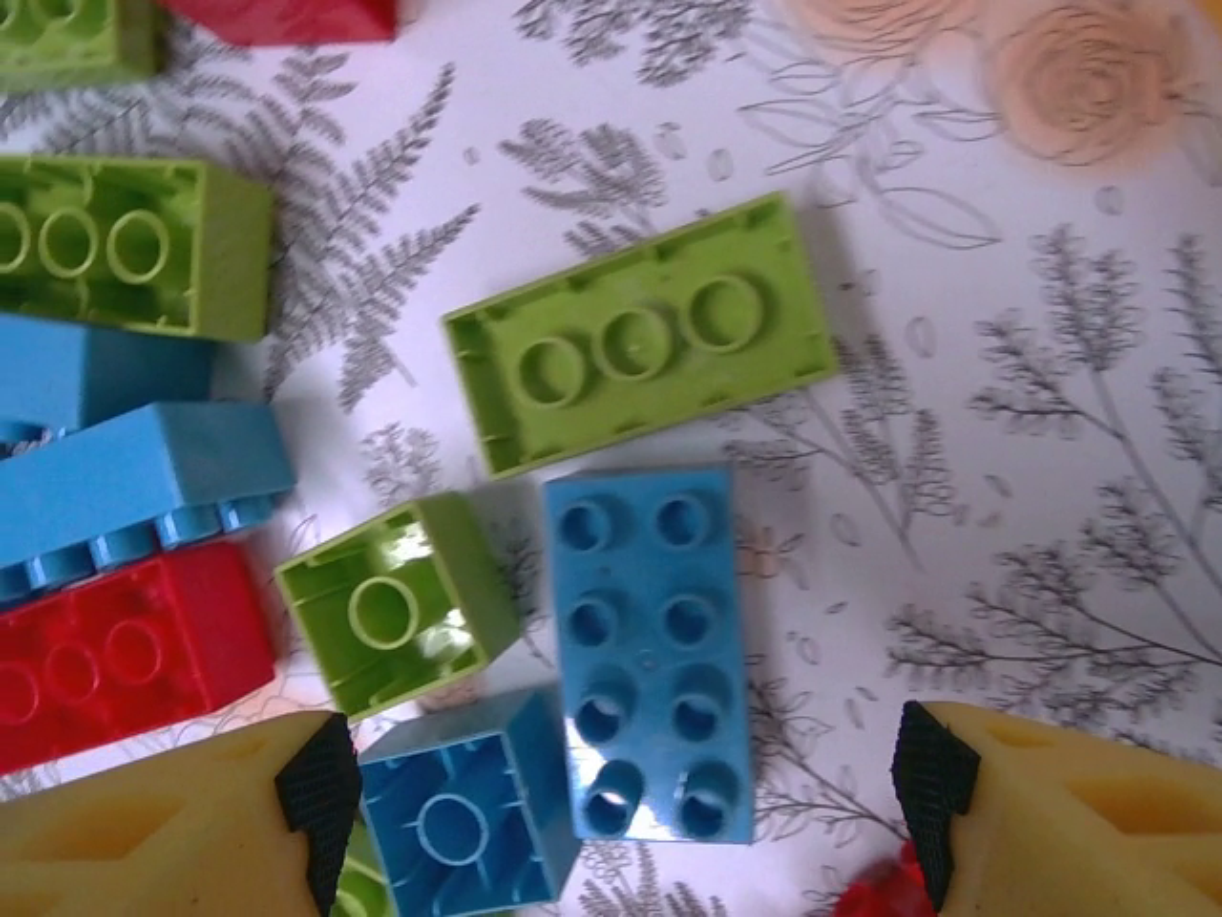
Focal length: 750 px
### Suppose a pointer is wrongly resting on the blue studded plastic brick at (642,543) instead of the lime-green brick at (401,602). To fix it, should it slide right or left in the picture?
left

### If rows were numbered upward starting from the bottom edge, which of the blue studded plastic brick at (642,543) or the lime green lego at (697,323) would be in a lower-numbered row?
the blue studded plastic brick

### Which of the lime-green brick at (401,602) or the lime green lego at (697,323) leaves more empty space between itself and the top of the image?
the lime-green brick

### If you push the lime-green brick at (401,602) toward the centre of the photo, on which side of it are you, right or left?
left

